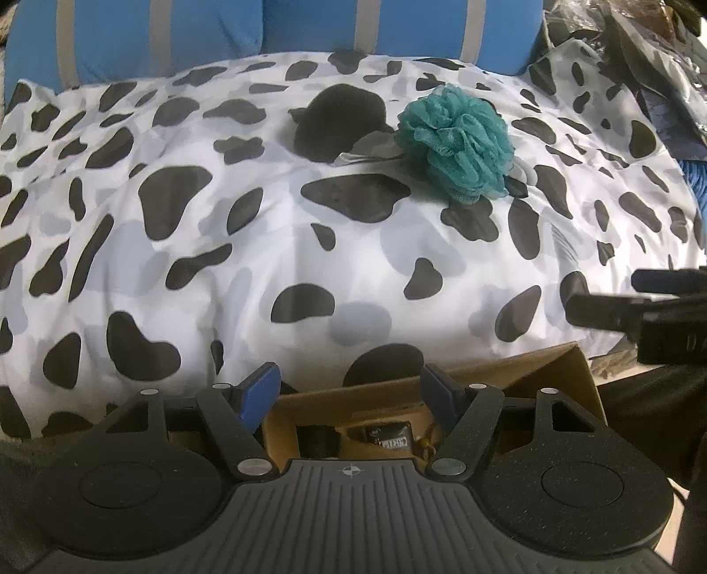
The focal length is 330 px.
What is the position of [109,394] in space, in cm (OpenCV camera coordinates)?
(-22.0, 9.1, 23.0)

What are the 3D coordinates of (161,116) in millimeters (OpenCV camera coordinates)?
(-261, -245, 350)

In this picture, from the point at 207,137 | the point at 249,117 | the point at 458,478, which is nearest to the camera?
the point at 458,478

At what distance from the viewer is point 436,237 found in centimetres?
29.8

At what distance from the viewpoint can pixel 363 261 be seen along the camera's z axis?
27.4cm

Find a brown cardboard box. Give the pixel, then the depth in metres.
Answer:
[552, 375], 0.258 metres

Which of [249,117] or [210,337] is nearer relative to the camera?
[210,337]

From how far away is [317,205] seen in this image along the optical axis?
29.9 cm

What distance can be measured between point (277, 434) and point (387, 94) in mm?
488

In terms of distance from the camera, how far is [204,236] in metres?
0.272

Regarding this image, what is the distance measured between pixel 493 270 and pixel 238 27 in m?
0.594

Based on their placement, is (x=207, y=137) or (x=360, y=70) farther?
(x=360, y=70)

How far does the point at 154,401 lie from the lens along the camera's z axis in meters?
0.080

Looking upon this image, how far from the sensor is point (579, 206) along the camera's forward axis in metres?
0.355

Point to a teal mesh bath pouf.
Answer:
[459,141]

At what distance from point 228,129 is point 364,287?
0.278 meters

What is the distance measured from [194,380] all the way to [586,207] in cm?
50.1

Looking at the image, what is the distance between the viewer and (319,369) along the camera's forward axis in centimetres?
25.8

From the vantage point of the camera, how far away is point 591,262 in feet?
1.003
